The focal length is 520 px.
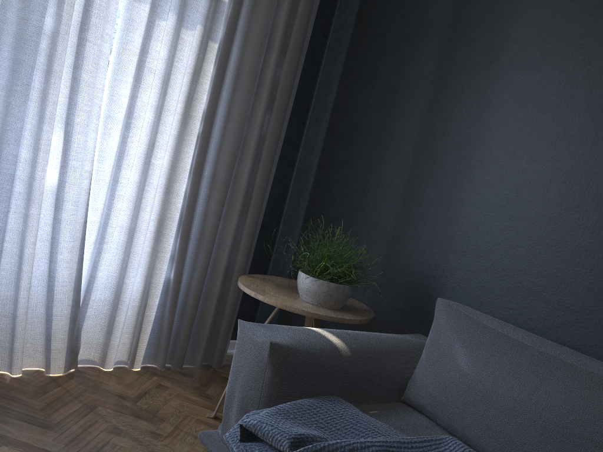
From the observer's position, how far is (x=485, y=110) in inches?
83.2

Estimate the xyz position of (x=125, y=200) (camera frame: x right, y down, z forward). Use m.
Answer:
(-0.79, -0.15, 2.34)

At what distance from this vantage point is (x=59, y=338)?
221cm

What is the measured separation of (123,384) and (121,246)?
24.2 inches

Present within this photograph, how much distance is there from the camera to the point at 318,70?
3000mm

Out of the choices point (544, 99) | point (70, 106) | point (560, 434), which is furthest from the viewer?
point (70, 106)

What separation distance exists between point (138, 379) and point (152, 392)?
132 mm

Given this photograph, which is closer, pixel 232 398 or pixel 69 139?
pixel 232 398

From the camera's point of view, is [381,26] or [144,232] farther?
[381,26]

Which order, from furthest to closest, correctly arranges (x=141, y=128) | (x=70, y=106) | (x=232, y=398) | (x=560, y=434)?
(x=141, y=128) > (x=70, y=106) > (x=232, y=398) > (x=560, y=434)

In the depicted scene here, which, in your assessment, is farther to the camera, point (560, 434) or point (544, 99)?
point (544, 99)

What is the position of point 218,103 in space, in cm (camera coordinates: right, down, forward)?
(-39, -62, 245)

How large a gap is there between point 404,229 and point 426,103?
579mm

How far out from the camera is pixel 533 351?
1.51m

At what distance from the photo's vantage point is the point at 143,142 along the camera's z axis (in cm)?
233

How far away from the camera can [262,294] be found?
2.01 m

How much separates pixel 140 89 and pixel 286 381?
1405 mm

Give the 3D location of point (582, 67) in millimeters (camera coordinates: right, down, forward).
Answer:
(985, -585, 1834)

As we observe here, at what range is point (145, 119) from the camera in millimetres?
2313

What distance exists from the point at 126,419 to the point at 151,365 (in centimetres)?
58

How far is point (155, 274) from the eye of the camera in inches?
96.7

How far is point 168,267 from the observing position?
8.32 feet

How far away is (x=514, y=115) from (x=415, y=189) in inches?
20.4
